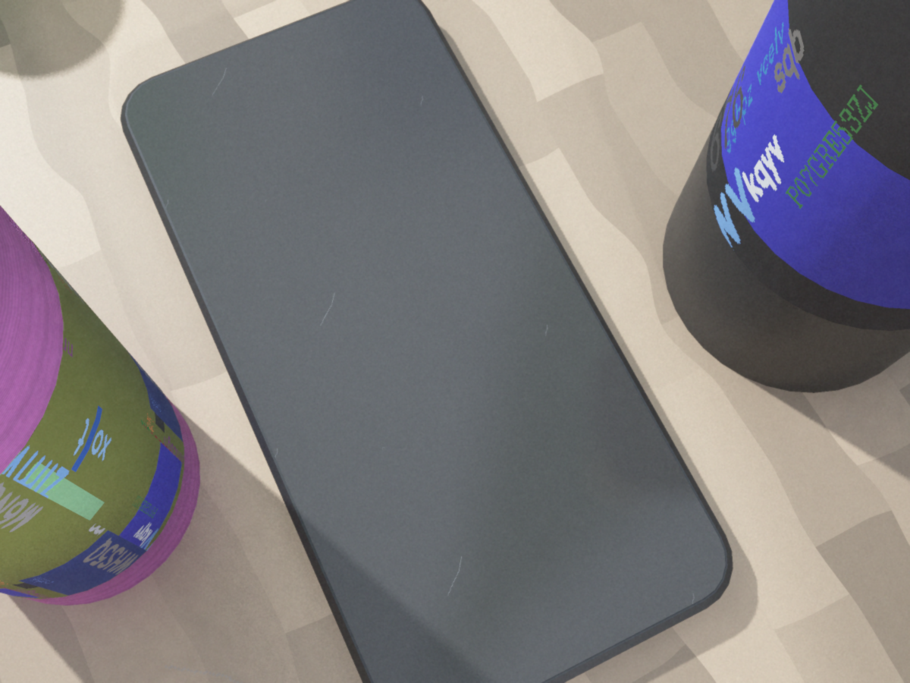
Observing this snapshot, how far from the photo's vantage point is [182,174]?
23.0cm

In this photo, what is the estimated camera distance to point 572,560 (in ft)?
0.669

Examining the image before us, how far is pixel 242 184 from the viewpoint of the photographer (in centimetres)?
22.9

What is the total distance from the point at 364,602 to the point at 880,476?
11.1 cm

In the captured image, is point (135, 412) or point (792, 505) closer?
point (135, 412)

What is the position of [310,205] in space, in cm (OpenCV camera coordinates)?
(-3.2, -3.0, 22.8)

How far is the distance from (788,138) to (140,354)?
0.140 metres

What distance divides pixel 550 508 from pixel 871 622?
0.069 metres

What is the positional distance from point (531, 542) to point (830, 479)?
0.066 metres

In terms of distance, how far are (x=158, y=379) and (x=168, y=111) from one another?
6.1cm

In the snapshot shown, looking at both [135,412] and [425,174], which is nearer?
[135,412]

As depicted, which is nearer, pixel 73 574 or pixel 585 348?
pixel 73 574

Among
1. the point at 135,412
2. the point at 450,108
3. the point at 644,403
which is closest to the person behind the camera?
the point at 135,412

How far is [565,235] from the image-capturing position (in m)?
0.236

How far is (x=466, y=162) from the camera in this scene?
0.761 ft

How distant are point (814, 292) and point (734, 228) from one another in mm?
18

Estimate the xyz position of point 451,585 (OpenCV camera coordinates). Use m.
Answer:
(-0.001, 0.047, 0.202)

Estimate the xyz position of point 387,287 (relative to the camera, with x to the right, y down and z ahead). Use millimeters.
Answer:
(-14, -11, 222)

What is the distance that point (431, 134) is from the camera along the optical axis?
234 millimetres

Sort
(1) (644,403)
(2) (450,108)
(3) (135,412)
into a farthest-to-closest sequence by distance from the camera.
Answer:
(2) (450,108)
(1) (644,403)
(3) (135,412)

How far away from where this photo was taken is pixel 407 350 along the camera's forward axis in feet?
0.713

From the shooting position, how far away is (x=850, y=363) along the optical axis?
205 millimetres

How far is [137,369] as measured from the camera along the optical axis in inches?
7.07
